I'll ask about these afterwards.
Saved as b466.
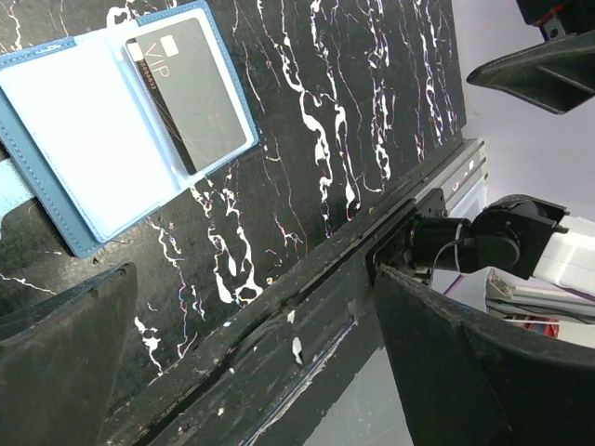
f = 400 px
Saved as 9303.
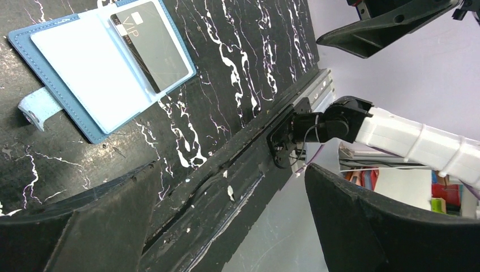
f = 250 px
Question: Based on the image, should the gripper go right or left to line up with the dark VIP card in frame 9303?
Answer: Left

